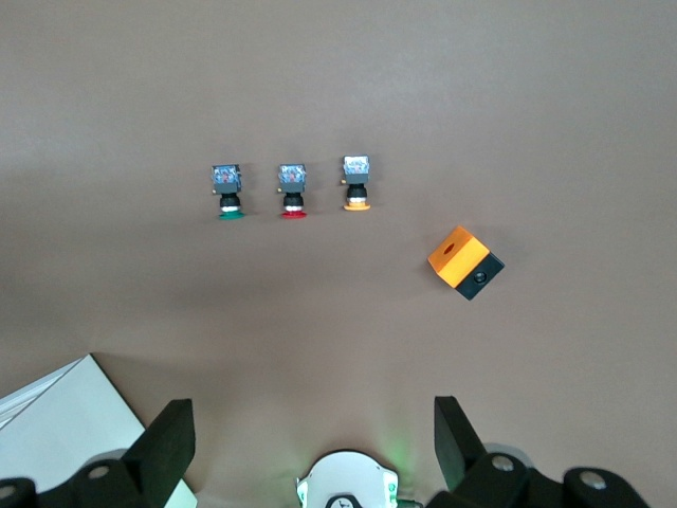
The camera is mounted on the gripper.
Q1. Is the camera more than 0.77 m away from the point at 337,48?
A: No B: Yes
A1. A

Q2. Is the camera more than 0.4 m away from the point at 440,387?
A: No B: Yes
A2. B

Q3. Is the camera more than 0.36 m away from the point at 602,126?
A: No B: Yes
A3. B

